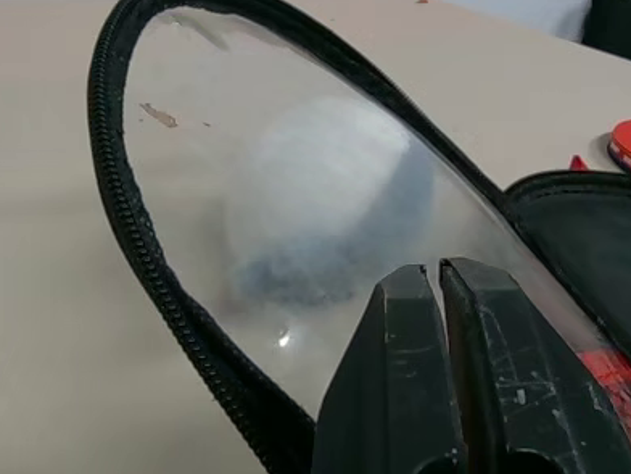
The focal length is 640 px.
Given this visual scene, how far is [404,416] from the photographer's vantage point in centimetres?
6.3

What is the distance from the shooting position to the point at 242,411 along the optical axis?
0.279 ft

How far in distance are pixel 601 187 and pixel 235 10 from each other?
0.19 m

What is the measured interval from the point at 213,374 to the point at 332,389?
0.073ft

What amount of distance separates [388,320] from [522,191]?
21.1 centimetres

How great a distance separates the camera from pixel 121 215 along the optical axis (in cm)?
9.5

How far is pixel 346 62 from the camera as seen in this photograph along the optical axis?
0.611ft

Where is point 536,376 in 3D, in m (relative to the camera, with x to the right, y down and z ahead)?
(0.024, 0.015, 0.066)

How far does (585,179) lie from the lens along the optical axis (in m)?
0.28

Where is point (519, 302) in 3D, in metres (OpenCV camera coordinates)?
(0.025, 0.008, 0.076)

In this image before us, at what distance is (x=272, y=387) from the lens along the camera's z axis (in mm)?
86

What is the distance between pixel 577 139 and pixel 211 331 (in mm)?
406

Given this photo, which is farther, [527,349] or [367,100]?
[367,100]

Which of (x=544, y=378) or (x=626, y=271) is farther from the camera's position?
(x=626, y=271)

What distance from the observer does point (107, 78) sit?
0.11 m

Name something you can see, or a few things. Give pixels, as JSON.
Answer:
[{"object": "clear window", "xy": [296, 162]}]

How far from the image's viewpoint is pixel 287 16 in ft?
0.59
